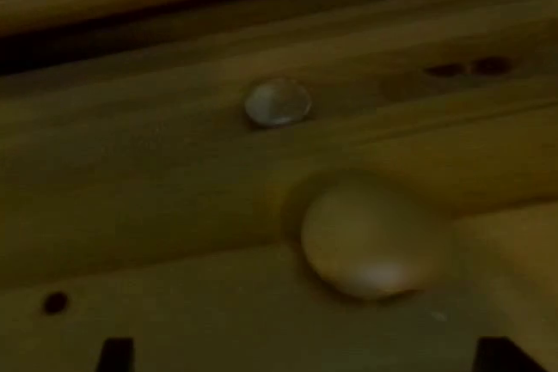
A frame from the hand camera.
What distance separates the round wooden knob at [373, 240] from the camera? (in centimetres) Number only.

19.6

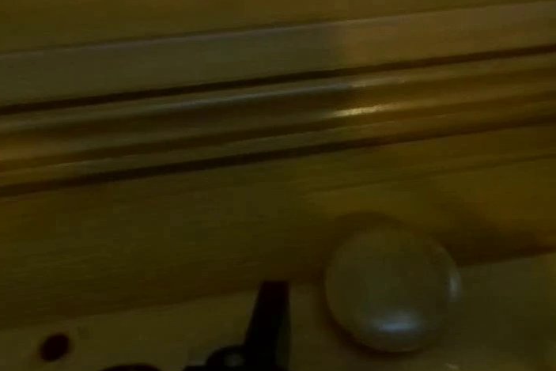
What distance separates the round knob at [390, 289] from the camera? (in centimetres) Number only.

19.0

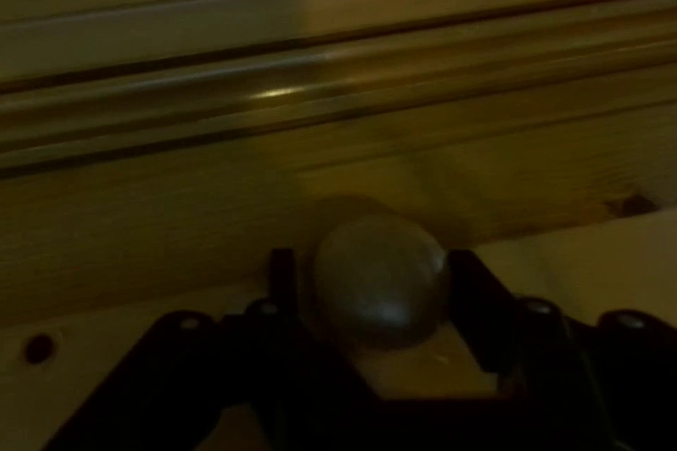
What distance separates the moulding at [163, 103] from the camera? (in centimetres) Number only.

20.3

